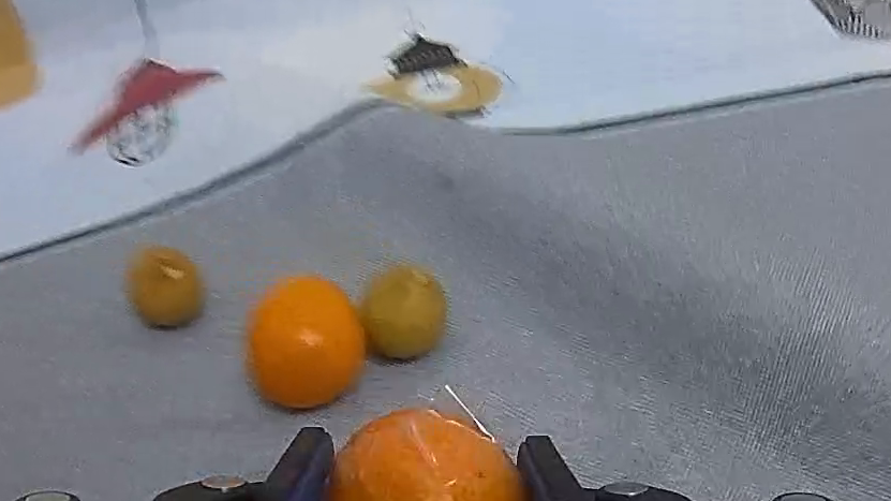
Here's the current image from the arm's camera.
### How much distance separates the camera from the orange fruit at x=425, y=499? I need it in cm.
I'd estimate 11.3 cm.

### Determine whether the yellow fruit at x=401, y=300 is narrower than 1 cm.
no

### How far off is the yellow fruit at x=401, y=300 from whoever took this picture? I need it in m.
Its depth is about 0.227 m.

